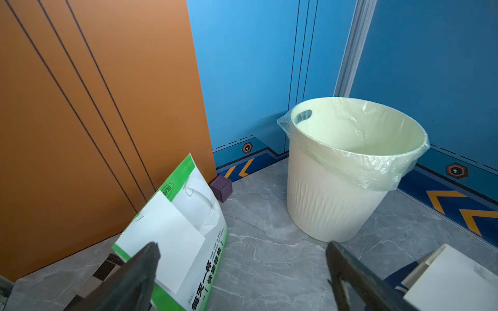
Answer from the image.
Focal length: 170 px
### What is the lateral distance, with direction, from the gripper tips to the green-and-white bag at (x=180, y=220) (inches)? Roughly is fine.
The off-center distance of the green-and-white bag from the gripper centerline is 4 inches left.

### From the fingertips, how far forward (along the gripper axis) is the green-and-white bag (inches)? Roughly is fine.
The approach depth from the fingertips to the green-and-white bag is about 6 inches.

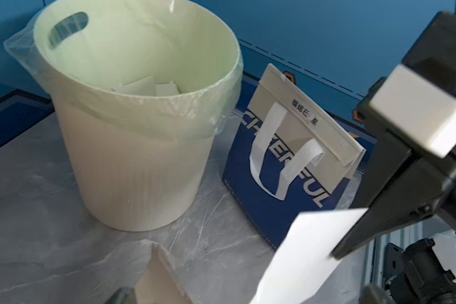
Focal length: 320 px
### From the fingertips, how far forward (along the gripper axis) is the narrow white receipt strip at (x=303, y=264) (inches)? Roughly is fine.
The approach depth from the fingertips to the narrow white receipt strip at (x=303, y=264) is about 3 inches.

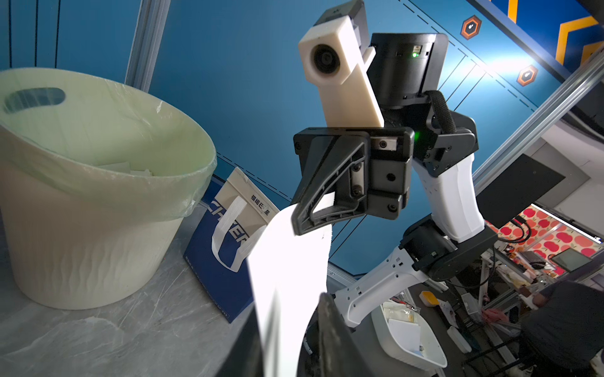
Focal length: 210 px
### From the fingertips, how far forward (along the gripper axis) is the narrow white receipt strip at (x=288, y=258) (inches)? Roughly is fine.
The approach depth from the fingertips to the narrow white receipt strip at (x=288, y=258) is about 1 inch.

